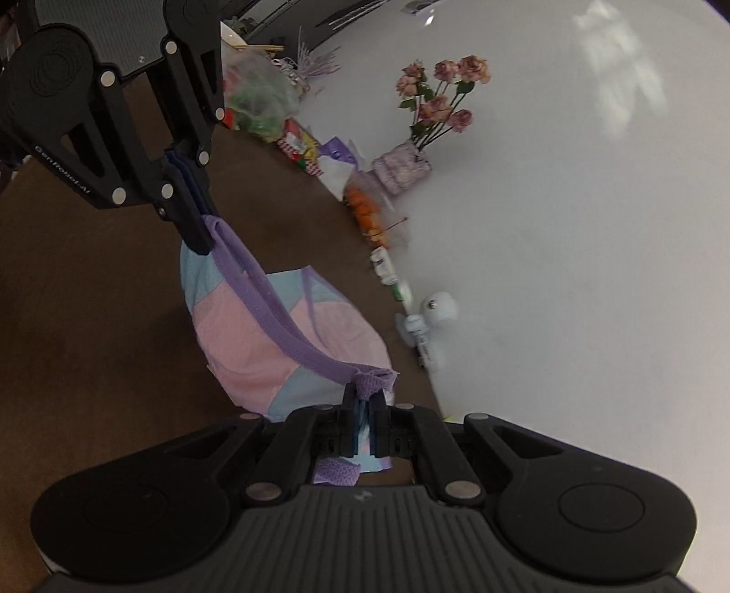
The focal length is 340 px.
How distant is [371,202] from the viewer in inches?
36.21

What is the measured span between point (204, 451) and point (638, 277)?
0.82m

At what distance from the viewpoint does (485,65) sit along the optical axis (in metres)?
0.68

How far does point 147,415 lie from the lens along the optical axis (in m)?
0.21

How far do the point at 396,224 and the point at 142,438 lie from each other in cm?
79.5

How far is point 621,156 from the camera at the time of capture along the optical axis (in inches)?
26.11

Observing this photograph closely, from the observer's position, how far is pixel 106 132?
107 mm

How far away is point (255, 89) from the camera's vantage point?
589mm

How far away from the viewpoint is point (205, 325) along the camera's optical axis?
196 mm

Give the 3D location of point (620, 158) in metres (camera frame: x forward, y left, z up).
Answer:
(0.662, -0.691, 0.408)

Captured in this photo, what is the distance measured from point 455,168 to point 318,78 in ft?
5.60

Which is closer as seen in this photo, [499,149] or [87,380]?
[87,380]

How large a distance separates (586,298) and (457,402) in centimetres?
37.6

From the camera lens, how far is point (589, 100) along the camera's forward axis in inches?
30.07

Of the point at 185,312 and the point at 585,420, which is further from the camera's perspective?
the point at 585,420

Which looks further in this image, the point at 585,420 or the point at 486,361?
the point at 486,361

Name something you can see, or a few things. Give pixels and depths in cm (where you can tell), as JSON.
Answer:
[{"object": "garment", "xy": [247, 346], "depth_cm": 18.6}, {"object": "purple band", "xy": [274, 314]}]

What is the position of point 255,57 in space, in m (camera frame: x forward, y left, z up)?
(0.582, 0.245, 0.563)
